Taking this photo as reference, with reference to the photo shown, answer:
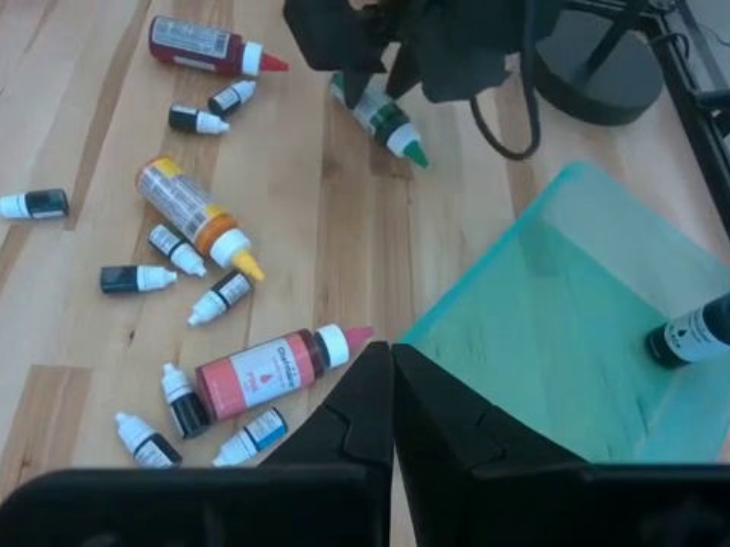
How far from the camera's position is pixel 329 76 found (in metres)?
0.480

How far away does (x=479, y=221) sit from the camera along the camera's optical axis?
438 mm

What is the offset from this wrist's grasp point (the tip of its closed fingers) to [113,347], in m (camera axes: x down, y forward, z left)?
(0.030, 0.209, 0.172)

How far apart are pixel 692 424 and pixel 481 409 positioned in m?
0.380

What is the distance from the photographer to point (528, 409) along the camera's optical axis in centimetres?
36.6

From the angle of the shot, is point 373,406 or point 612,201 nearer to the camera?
point 373,406

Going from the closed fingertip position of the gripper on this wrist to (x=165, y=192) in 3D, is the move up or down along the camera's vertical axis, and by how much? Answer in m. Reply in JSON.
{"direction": "up", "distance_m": 0.077}

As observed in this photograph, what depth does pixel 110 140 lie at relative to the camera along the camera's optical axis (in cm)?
39.1

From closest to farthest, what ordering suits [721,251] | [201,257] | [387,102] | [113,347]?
[113,347]
[201,257]
[387,102]
[721,251]

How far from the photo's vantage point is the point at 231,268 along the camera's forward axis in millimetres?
360

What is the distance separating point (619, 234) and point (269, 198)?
29.3cm

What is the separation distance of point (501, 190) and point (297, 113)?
0.200m

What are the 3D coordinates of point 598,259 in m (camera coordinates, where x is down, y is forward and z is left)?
(-0.013, 0.445, -0.206)

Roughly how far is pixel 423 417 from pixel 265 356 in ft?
0.797

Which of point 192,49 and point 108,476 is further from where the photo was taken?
point 192,49

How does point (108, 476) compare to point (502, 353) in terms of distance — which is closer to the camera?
point (108, 476)

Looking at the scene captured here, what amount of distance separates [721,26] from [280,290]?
9.902ft

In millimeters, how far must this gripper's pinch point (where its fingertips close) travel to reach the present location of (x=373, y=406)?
36

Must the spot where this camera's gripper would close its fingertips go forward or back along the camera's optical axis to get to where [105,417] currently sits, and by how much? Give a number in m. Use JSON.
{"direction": "forward", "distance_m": 0.189}

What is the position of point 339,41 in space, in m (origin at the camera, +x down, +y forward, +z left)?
(-0.154, 0.326, 0.017)

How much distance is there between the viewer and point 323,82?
47.4cm

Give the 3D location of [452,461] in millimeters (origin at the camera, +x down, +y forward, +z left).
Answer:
(24, 63, -11)

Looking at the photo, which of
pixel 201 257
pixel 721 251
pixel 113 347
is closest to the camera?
pixel 113 347

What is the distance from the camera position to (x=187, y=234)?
344 millimetres

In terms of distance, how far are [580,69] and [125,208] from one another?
1.539 ft

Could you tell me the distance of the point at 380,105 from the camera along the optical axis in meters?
0.437

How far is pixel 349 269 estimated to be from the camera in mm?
386
